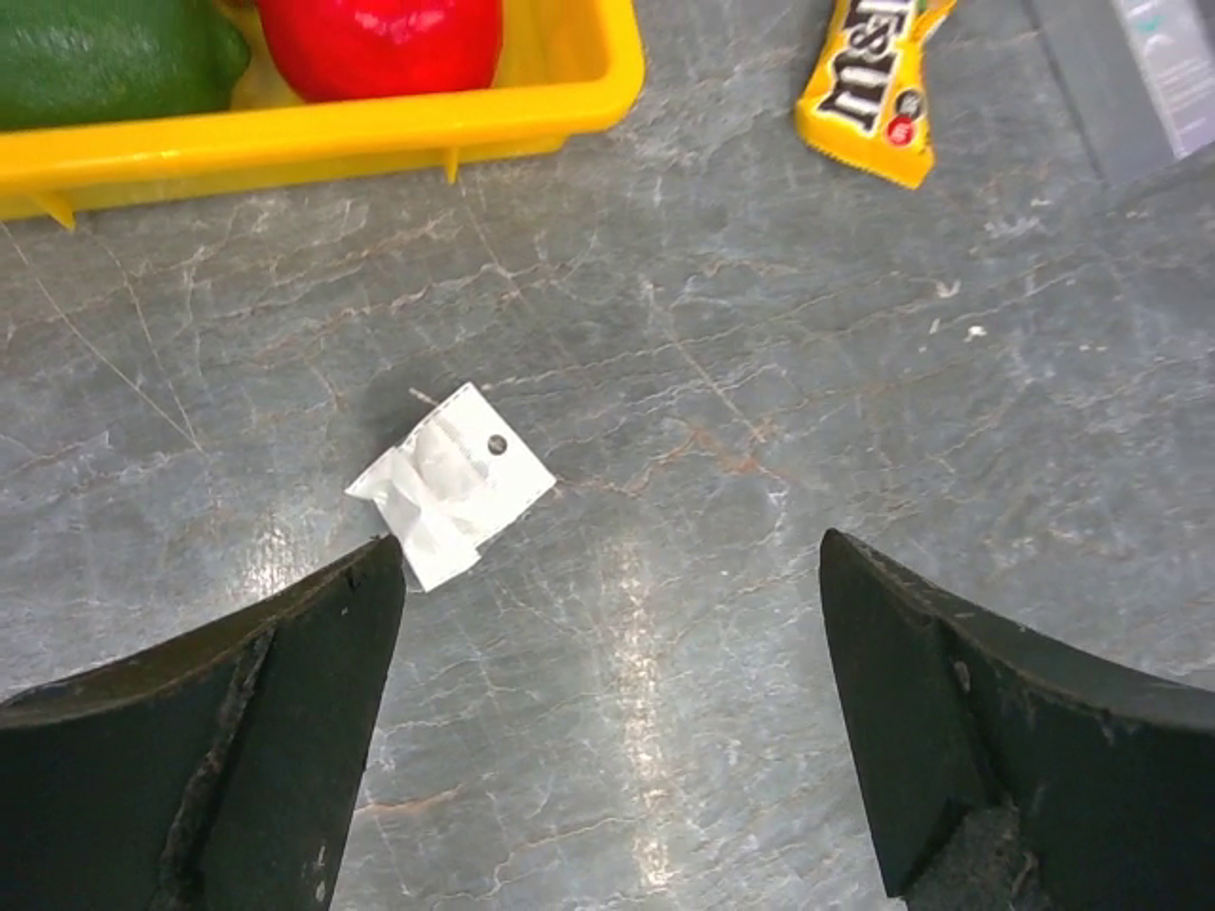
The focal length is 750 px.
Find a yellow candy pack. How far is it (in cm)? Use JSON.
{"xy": [862, 109], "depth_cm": 31.1}
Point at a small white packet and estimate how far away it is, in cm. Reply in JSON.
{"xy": [462, 475], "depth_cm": 27.4}
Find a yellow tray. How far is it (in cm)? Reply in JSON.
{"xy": [317, 143], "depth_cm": 21.2}
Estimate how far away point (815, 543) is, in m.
0.319
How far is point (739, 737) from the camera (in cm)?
30.6
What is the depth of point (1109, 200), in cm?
37.1
